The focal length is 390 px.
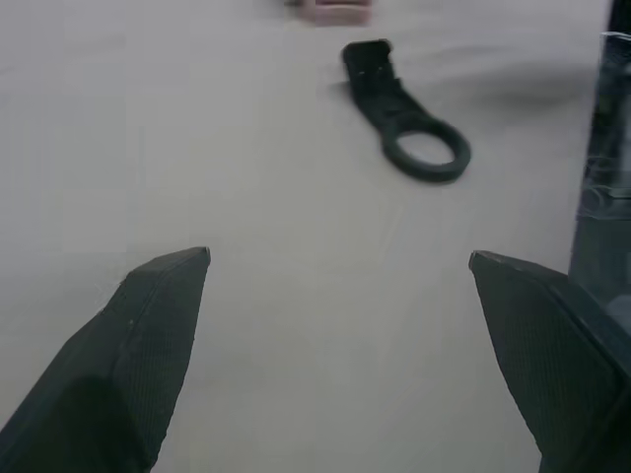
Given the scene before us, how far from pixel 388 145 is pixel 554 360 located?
0.215 m

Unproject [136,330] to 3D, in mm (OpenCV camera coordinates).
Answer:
(-29, 15, 62)

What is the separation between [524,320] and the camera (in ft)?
0.251

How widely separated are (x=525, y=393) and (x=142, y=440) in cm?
7.1

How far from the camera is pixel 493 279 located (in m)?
0.090

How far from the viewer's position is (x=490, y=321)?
0.303ft

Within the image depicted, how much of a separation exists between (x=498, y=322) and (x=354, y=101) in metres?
0.242

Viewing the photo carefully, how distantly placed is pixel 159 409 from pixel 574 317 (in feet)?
0.240

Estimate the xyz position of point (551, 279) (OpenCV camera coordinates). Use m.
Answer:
(0.045, 0.008, 0.074)

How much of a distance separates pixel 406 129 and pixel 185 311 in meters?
0.241

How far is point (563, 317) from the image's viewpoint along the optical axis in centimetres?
6.5

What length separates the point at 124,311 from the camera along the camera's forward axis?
6.5 cm

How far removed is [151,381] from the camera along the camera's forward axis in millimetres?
66

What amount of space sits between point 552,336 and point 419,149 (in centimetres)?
22.2

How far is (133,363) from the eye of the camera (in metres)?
0.060

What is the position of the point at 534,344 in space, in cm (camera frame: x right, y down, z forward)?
(4.1, 2.0, 7.3)

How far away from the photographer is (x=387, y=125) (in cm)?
27.8

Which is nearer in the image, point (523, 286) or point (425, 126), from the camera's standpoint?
point (523, 286)

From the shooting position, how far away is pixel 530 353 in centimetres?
7.4
